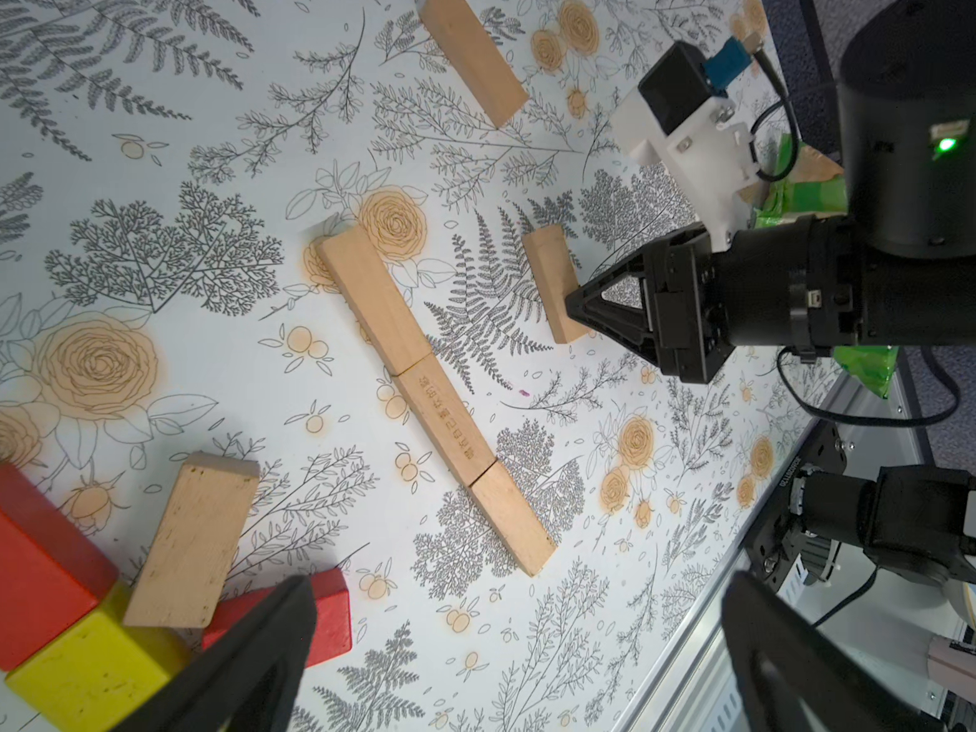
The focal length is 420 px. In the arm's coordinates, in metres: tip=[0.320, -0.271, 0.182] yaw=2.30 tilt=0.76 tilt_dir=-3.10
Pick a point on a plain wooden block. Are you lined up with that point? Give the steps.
Plain wooden block: pixel (179, 587)
Spot straight below the gripper: (361, 478)
Error right in the picture ≈ -0.076 m
Error up in the picture ≈ -0.029 m
Picture right, in the arm's axes = (cos(yaw), sin(yaw)) = (cos(2.30), sin(2.30)) = (-0.666, 0.746)
Picture up, in the arm's axes = (-sin(yaw), cos(yaw)) = (-0.746, -0.666)
Move = error right × picture right + error up × picture up = -0.076 × (-0.666, 0.746) + (-0.029) × (-0.746, -0.666) = (0.072, -0.037) m
New position = tip + move = (0.320, -0.271) + (0.072, -0.037) = (0.392, -0.308) m
Distance to move = √(0.072² + (-0.037)²) = 0.081 m
Lined up (within 0.02 m)? 0.081 ≥ 0.02, so no
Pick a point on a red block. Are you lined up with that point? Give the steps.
Red block: pixel (333, 626)
Spot straight below the gripper: (361, 478)
Error right in the picture ≈ -0.016 m
Error up in the picture ≈ -0.058 m
Picture right, in the arm's axes = (cos(yaw), sin(yaw)) = (cos(2.30), sin(2.30)) = (-0.666, 0.746)
Picture up, in the arm's axes = (-sin(yaw), cos(yaw)) = (-0.746, -0.666)
Move = error right × picture right + error up × picture up = -0.016 × (-0.666, 0.746) + (-0.058) × (-0.746, -0.666) = (0.054, 0.027) m
New position = tip + move = (0.320, -0.271) + (0.054, 0.027) = (0.374, -0.244) m
Distance to move = √(0.054² + 0.027²) = 0.060 m
Lined up (within 0.02 m)? 0.060 ≥ 0.02, so no
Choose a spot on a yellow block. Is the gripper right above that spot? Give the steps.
Yellow block: pixel (104, 665)
Spot straight below the gripper: (361, 478)
Error right in the picture ≈ -0.096 m
Error up in the picture ≈ -0.051 m
Picture right, in the arm's axes = (cos(yaw), sin(yaw)) = (cos(2.30), sin(2.30)) = (-0.666, 0.746)
Picture up, in the arm's axes = (-sin(yaw), cos(yaw)) = (-0.746, -0.666)
Move = error right × picture right + error up × picture up = -0.096 × (-0.666, 0.746) + (-0.051) × (-0.746, -0.666) = (0.102, -0.038) m
New position = tip + move = (0.320, -0.271) + (0.102, -0.038) = (0.422, -0.309) m
Distance to move = √(0.102² + (-0.038)²) = 0.109 m
Lined up (within 0.02 m)? 0.109 ≥ 0.02, so no
